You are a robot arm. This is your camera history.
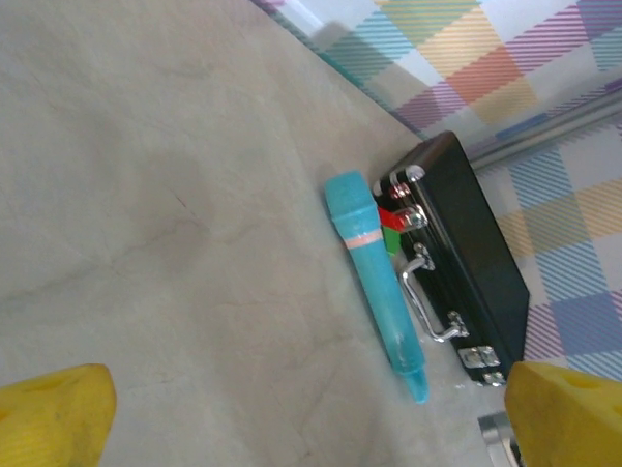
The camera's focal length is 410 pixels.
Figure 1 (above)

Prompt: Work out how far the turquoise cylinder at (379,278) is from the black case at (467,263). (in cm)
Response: 14.3

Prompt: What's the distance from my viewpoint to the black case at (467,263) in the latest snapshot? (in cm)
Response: 47.0

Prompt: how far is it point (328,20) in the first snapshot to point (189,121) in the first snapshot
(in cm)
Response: 27.3

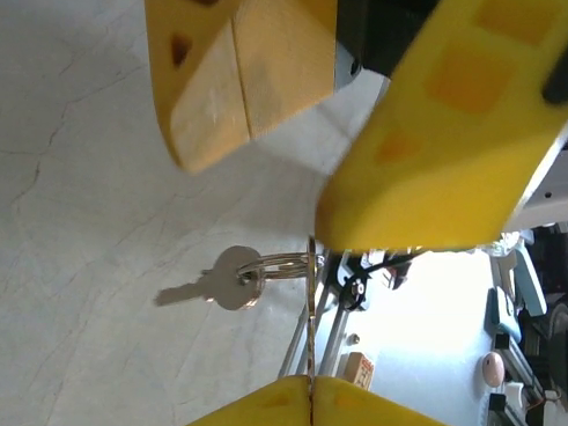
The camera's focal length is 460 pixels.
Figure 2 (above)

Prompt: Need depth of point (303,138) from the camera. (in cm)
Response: 43.7

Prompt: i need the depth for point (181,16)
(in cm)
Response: 8.1

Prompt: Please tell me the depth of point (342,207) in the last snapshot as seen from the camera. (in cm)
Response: 6.5

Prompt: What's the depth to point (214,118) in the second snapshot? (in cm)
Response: 8.7

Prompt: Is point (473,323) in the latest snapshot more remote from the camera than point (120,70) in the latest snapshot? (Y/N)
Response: Y

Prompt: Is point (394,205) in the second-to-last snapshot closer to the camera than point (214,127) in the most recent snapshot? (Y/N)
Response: N

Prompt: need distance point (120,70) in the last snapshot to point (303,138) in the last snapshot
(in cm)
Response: 18.6

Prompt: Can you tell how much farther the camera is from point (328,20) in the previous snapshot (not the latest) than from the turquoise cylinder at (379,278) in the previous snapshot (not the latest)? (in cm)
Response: 9.9

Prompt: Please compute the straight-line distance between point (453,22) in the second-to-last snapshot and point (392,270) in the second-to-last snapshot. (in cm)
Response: 33.8

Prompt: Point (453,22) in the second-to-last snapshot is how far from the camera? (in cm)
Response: 50.9

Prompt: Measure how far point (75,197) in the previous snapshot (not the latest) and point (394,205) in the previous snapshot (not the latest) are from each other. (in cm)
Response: 33.6

